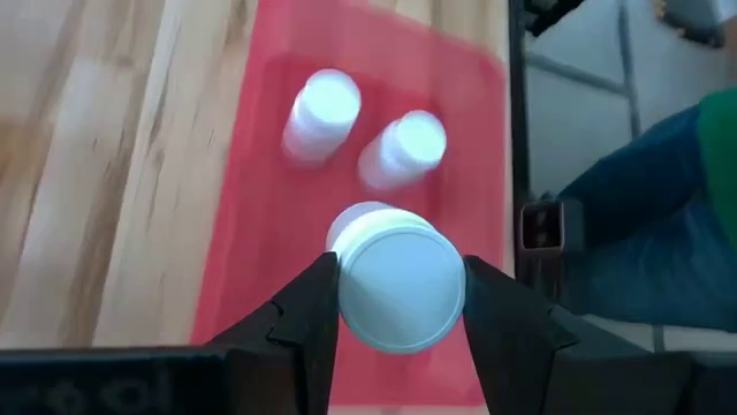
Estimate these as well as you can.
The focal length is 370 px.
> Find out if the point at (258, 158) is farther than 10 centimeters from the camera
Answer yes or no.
Yes.
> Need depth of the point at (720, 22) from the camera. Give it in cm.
232.4 centimeters.
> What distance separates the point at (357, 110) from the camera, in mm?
229 millimeters.
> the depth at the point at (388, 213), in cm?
11.0 centimeters.
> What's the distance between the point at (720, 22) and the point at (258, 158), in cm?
326.7 centimeters.
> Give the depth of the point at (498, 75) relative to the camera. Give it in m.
0.286 meters.
